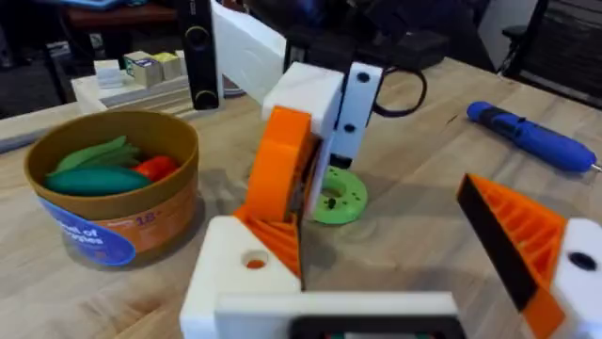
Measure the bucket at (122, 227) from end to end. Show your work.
Real span ≈ 15.2 cm
Edges: (111, 112), (111, 265)
Apparent span = 265 - 112 = 153 px
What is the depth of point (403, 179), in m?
0.474
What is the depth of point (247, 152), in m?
0.486
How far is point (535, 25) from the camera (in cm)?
148.1
